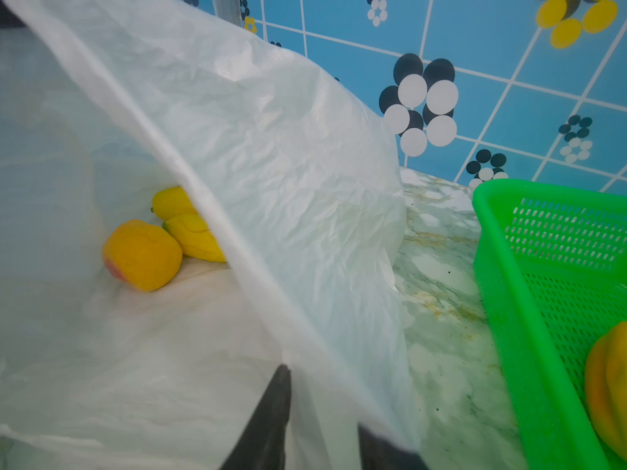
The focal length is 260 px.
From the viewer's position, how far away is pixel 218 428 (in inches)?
8.18

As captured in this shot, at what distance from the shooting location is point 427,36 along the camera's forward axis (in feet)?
1.446

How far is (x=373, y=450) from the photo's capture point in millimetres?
65

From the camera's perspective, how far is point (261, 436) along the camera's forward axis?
64mm

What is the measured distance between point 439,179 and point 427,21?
255 mm

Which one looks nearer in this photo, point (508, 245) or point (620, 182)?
point (508, 245)

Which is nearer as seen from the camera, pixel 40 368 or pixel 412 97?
pixel 40 368

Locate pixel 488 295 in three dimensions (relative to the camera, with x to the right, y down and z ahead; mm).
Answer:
(187, 60, 276)

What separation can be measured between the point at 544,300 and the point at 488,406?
0.502 feet

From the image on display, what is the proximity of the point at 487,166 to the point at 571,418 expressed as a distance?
45.8cm

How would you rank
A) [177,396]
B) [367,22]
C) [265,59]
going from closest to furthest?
[265,59], [177,396], [367,22]

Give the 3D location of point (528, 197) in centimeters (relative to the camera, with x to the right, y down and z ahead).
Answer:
(25.8, -4.2, 30.4)

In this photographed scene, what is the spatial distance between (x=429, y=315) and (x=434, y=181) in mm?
295

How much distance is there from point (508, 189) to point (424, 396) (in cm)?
23.9

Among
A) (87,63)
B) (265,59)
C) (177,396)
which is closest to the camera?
(87,63)

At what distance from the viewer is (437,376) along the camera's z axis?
0.238 metres

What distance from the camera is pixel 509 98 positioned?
1.381 ft

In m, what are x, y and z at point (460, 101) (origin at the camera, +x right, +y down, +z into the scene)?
(0.266, -0.227, 0.459)

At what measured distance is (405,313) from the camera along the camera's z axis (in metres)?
0.283

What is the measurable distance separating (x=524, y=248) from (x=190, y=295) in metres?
0.411

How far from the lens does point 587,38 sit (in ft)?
1.123

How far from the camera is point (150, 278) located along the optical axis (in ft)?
0.903

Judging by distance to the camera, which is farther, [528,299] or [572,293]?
[572,293]
